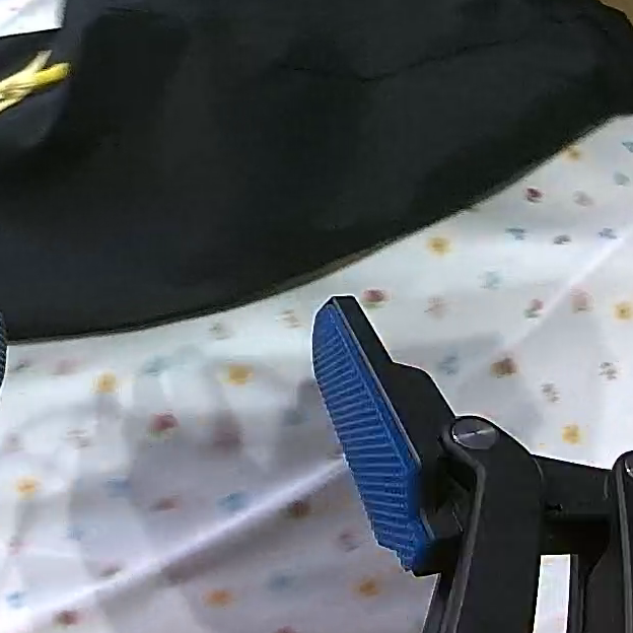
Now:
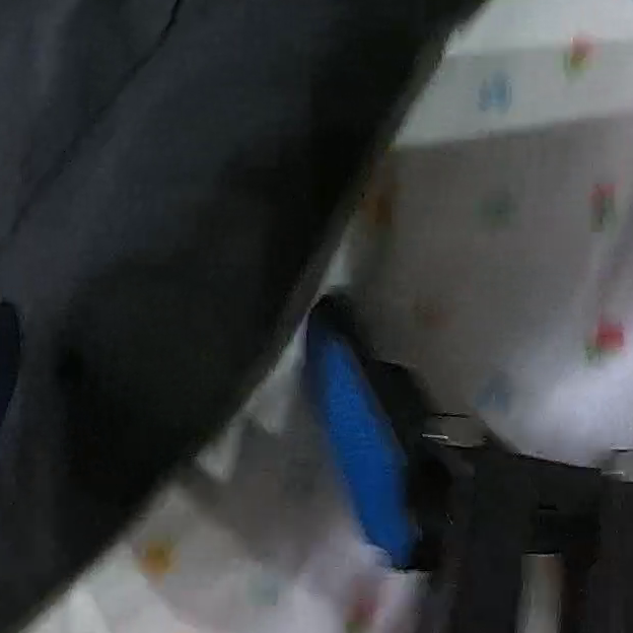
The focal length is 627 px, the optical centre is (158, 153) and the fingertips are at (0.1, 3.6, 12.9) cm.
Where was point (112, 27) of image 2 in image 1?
[469, 29]
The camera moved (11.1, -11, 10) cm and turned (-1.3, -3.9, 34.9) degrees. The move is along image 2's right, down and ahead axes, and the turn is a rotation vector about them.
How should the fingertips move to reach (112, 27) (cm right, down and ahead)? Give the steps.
Same point in image 1: (469, 29)
Lens distortion: too large to triangulate
Depth by eye ≈ 13.8 cm
Right of the camera = (x - centre x) · depth / focal length = (112 - 158) · 13.8 / 627 = -1.0 cm
Down from the camera = (y - centre y) · depth / focal length = (27 - 153) · 13.8 / 627 = -2.8 cm
Offset = (right, down, depth) - fingertips = (-1.0, -2.8, 13.8) - (0.1, 3.6, 12.9) = (-1.1, -6.4, 0.9) cm
Between the fingers? no
